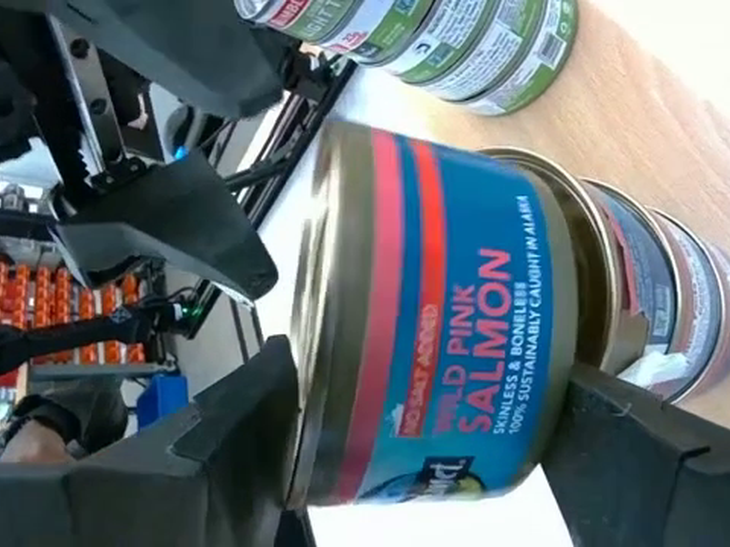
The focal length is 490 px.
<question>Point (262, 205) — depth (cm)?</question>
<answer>About 85.6 centimeters.</answer>
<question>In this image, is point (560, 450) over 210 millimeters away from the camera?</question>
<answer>No.</answer>
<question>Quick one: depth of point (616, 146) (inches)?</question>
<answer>About 9.2 inches.</answer>
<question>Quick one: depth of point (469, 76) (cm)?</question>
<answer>About 24.3 centimeters.</answer>
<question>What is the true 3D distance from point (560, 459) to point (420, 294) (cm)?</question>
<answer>About 4.1 centimeters.</answer>
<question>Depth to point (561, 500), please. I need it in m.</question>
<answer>About 0.089 meters.</answer>
